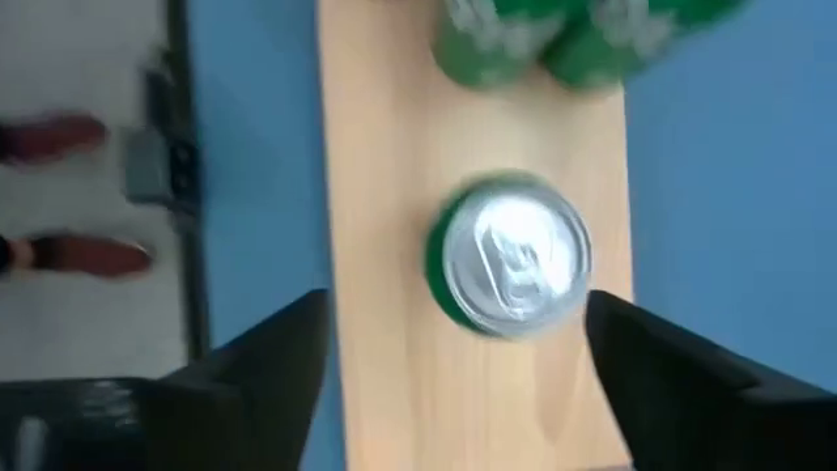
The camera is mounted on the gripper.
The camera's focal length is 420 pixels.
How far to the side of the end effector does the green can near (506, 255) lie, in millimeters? Right by 16 mm
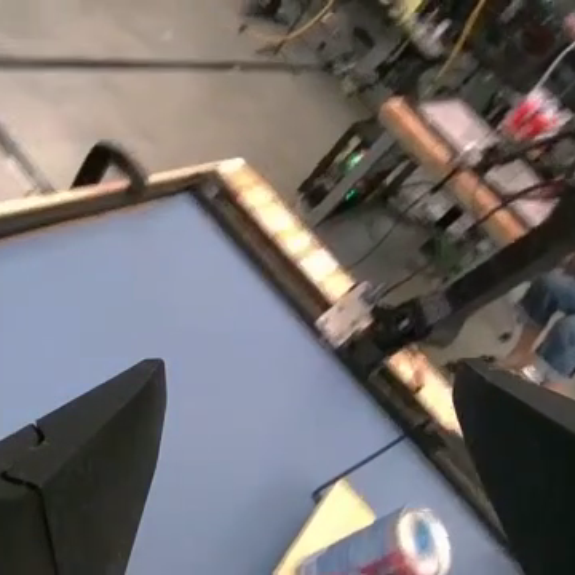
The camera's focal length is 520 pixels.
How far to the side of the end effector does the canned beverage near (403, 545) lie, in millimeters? Right by 89 mm
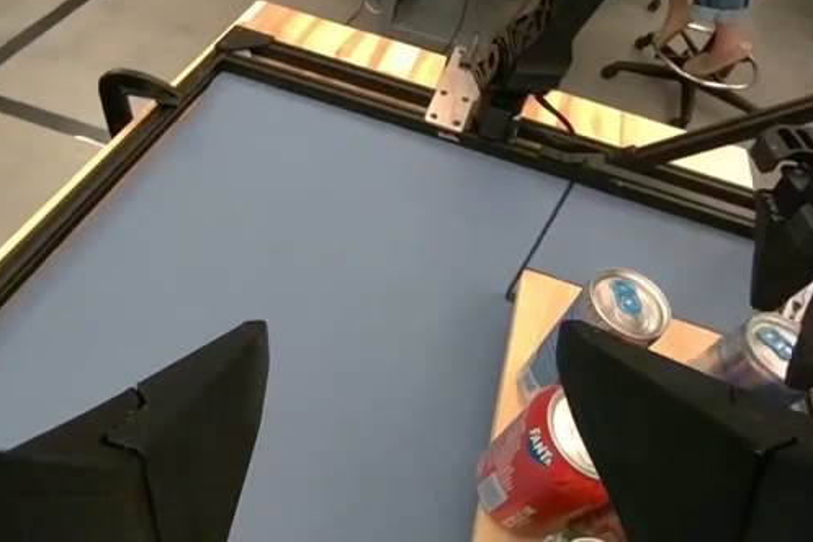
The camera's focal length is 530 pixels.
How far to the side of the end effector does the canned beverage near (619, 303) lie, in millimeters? Right by 148 mm
